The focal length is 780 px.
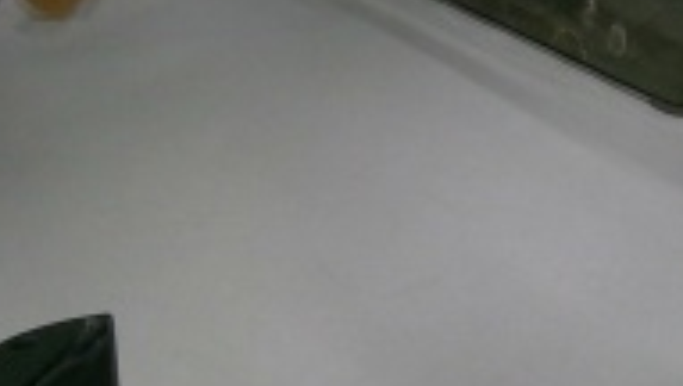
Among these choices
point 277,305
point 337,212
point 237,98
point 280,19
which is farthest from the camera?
point 280,19

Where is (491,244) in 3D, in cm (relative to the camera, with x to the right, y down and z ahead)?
(3.9, 1.3, 19.7)

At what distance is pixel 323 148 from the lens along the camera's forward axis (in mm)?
237

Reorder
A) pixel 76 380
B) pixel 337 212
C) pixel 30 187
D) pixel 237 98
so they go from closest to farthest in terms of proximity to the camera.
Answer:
pixel 76 380
pixel 337 212
pixel 30 187
pixel 237 98

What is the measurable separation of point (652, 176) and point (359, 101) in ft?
0.31

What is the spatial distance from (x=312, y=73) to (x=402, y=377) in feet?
0.43

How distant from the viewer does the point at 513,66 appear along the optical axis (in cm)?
25.9

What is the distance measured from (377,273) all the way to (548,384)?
52mm

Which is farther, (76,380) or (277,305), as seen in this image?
(277,305)

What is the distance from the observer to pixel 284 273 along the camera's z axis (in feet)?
0.65

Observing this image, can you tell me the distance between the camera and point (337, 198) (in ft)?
0.71

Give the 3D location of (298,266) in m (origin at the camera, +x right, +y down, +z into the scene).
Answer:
(-0.011, 0.019, 0.200)

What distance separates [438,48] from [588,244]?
105 millimetres

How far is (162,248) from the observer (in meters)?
0.21

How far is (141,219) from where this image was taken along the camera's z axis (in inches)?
8.71

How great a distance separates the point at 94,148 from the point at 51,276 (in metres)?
0.06

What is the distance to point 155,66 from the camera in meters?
0.28

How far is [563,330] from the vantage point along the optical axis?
0.570 feet

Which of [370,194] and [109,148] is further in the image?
[109,148]

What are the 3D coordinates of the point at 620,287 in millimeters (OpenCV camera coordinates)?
(67, 23, 182)

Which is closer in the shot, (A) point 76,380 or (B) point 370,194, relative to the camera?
(A) point 76,380

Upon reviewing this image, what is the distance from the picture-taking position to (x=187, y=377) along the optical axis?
0.579 ft

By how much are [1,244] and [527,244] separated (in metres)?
0.14
